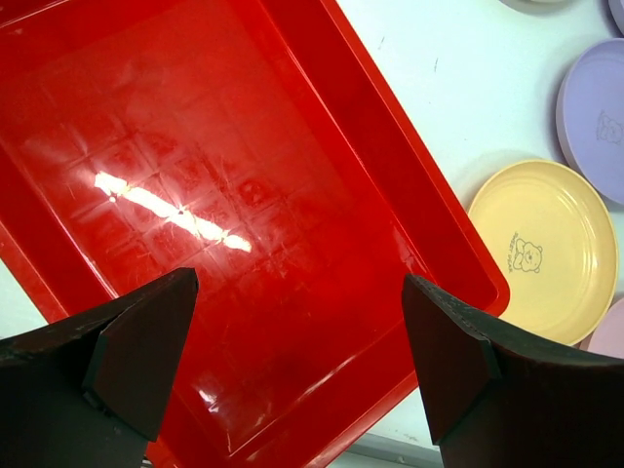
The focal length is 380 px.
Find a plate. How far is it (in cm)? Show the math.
Location: (542, 221)
Edge pixels: (522, 161), (578, 340)
Size in pixels = √((578 − 522)² + (340 − 161)²) = 188 px
Physical size ≈ 19.6 cm
Depth = focal length × physical size / size in pixels = 380 × 19.6 / 188 = 39.6 cm
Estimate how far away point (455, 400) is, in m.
0.093
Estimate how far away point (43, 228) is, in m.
0.275
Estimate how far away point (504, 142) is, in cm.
41.6
